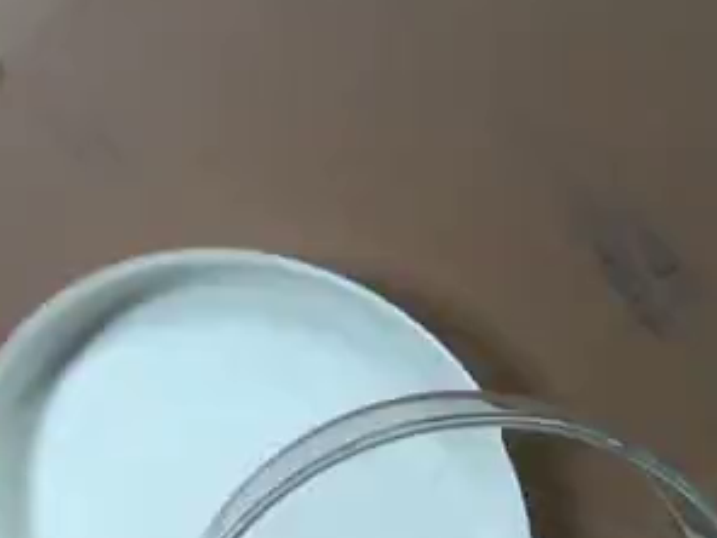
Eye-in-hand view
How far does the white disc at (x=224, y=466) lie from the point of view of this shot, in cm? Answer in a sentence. From the viewpoint of this photo, the white disc at (x=224, y=466) is 30.1 cm away.
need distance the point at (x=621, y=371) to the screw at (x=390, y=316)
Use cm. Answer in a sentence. I don't see any screw in this image.
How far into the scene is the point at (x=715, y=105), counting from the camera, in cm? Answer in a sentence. The z-distance from the camera to the point at (x=715, y=105) is 27.3 cm.
